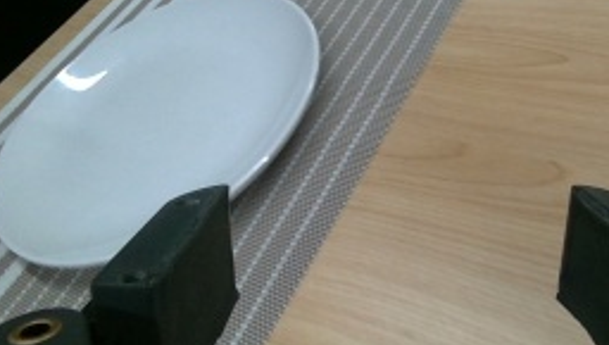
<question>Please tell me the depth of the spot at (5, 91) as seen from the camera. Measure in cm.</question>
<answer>41.8 cm</answer>
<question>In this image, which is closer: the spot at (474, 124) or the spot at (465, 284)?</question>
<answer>the spot at (465, 284)</answer>
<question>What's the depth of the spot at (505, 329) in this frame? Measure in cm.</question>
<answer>16.6 cm</answer>
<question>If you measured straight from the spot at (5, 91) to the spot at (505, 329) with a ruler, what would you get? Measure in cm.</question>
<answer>40.3 cm</answer>
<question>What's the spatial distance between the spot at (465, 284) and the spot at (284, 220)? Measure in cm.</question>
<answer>8.6 cm</answer>
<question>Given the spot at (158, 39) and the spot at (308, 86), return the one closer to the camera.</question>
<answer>the spot at (308, 86)</answer>
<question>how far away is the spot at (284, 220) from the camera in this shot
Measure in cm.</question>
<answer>23.2 cm</answer>
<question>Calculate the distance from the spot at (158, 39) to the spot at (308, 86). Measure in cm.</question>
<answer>15.4 cm</answer>
